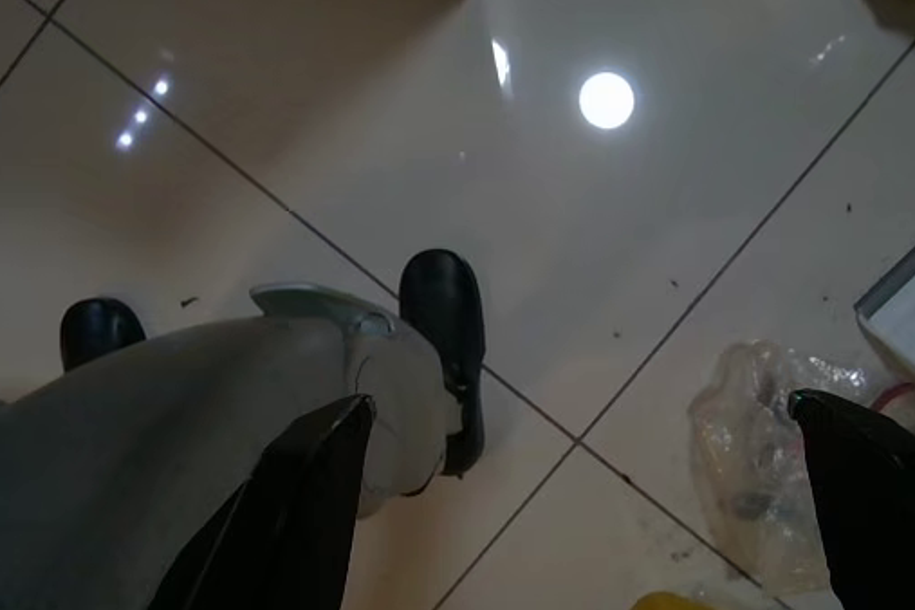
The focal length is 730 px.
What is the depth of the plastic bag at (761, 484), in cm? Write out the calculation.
Physical size ≈ 19.1 cm
Endpoints: (740, 565), (797, 354)
Size in the image = sqrt((797 - 740)^2 + (565 - 354)^2) = 219 px
Distance from the camera = focal length * physical size / size in the image = 730 * 19.1 / 219 = 63.7 cm
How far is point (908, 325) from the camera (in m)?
0.58
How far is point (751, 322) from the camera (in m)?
0.61
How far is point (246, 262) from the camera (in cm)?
60.5
